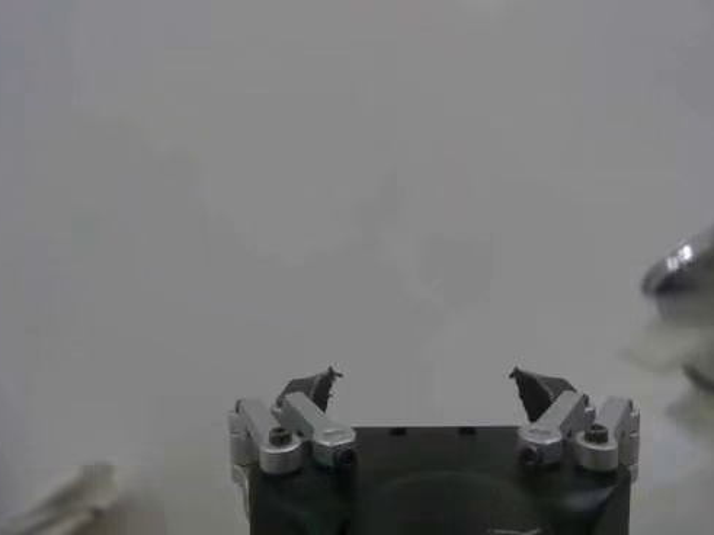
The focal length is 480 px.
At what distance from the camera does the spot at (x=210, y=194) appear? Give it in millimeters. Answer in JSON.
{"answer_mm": 639}
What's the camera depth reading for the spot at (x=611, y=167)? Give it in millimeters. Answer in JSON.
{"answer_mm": 596}
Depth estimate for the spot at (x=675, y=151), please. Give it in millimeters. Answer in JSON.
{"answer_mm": 589}
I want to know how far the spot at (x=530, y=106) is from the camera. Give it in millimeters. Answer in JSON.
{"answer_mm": 606}
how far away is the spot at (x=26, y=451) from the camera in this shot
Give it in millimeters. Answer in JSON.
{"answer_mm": 662}
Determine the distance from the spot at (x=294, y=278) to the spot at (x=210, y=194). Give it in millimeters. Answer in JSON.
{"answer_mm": 155}
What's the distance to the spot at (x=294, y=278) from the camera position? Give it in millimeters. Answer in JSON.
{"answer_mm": 629}
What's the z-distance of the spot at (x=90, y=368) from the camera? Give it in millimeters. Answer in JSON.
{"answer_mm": 654}
